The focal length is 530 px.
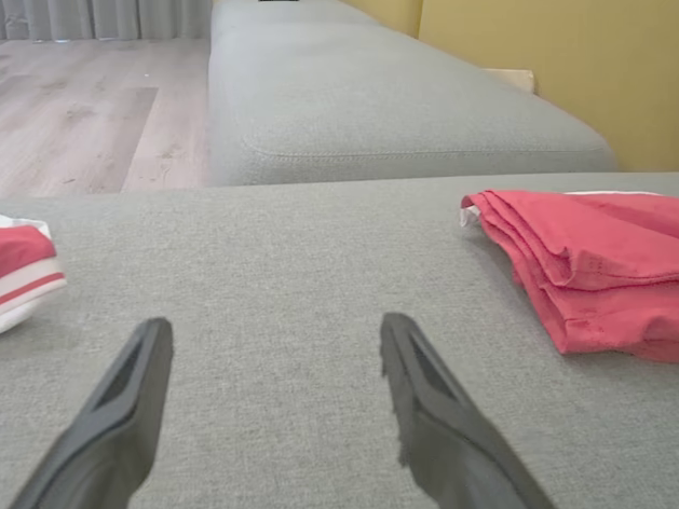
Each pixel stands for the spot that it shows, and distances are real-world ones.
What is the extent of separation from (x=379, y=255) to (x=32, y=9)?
12.760 ft

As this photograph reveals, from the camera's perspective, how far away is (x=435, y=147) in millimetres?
721

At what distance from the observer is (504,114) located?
0.807 meters

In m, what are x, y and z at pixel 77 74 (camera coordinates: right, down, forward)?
(-1.297, -0.897, 2.515)

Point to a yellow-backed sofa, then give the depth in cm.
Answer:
(662, 15), 78.7 cm

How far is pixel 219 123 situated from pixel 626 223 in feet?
2.431

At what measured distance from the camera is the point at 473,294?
1.068 feet

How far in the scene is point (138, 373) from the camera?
8.3 cm

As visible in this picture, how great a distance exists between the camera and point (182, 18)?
352.8 centimetres

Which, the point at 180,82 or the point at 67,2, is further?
the point at 67,2

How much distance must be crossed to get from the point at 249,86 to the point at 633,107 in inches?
23.25

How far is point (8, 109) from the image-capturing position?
1.936 meters

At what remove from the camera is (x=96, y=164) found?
1.499 metres

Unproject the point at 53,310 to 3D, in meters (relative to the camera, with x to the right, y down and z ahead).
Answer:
(-0.164, 0.031, 0.283)

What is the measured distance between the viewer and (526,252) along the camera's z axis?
309mm

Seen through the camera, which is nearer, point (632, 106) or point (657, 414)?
point (657, 414)

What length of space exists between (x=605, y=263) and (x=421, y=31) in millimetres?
1550

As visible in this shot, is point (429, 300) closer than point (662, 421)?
No
